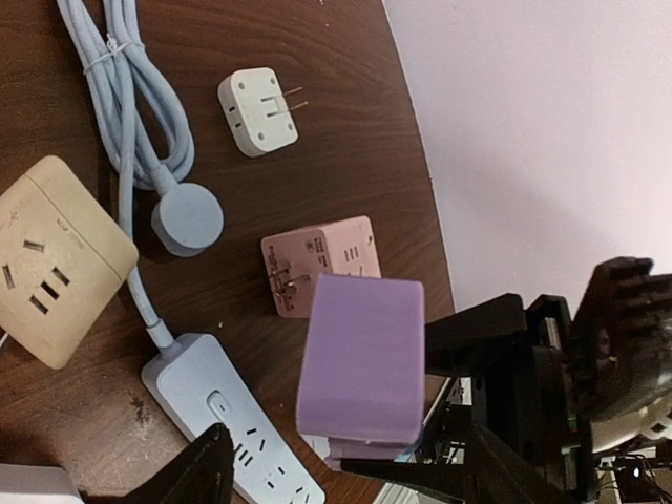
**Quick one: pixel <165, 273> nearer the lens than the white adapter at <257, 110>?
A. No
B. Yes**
B

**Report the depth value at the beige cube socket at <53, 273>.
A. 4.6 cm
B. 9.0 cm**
B

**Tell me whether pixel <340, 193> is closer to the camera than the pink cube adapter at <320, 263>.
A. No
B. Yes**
A

